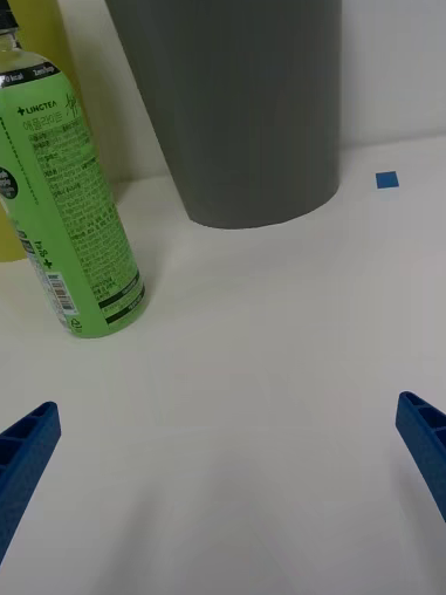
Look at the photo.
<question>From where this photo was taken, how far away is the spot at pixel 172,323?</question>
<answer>311 mm</answer>
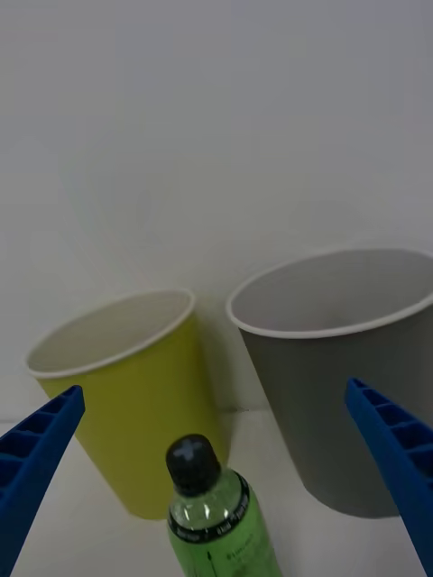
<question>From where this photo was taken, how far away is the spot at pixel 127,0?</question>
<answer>378 mm</answer>
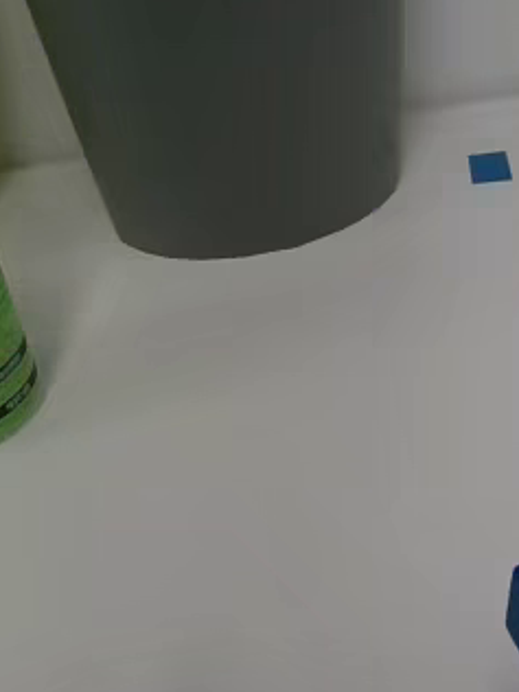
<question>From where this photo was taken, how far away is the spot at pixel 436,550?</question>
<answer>237 mm</answer>
